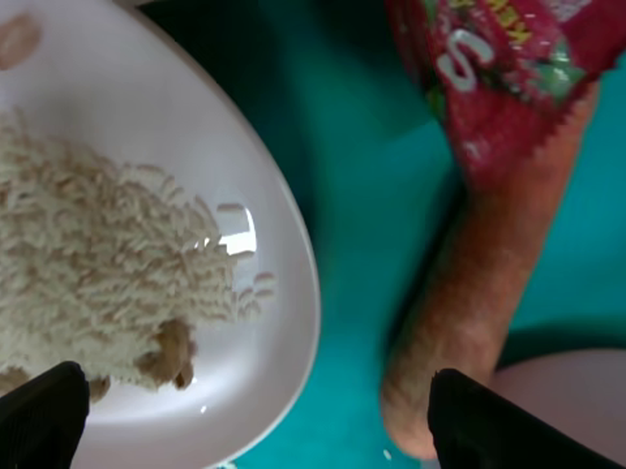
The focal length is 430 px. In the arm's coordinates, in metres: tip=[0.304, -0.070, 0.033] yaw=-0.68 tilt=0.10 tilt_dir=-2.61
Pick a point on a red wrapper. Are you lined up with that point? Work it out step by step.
Red wrapper: pixel (506, 57)
Where the gripper would land: (261, 295)
Offset right in the picture ≈ 0.042 m
Offset up in the picture ≈ 0.067 m
Picture right, in the arm's axes = (cos(yaw), sin(yaw)) = (cos(-0.68), sin(-0.68)) = (0.778, -0.629)
Picture up, in the arm's axes = (-sin(yaw), cos(yaw)) = (0.629, 0.778)
Move = offset right × picture right + offset up × picture up = 0.042 × (0.778, -0.629) + 0.067 × (0.629, 0.778) = (0.075, 0.026) m
Goal = tip + move = (0.304, -0.070) + (0.075, 0.026) = (0.379, -0.044) m
Length of the move = √(0.075² + 0.026²) = 0.079 m
Lined up (within 0.02 m)? 0.079 ≥ 0.02, so no
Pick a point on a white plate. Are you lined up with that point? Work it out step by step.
White plate: pixel (111, 90)
Where the gripper would land: (261, 295)
Offset right in the picture ≈ -0.035 m
Offset up in the picture ≈ 0.056 m
Picture right, in the arm's axes = (cos(yaw), sin(yaw)) = (cos(-0.68), sin(-0.68)) = (0.778, -0.629)
Picture up, in the arm's axes = (-sin(yaw), cos(yaw)) = (0.629, 0.778)
Move = offset right × picture right + offset up × picture up = -0.035 × (0.778, -0.629) + 0.056 × (0.629, 0.778) = (0.008, 0.066) m
Goal = tip + move = (0.304, -0.070) + (0.008, 0.066) = (0.312, -0.004) m
Length of the move = √(0.008² + 0.066²) = 0.066 m
Lined up (within 0.02 m)? 0.066 ≥ 0.02, so no
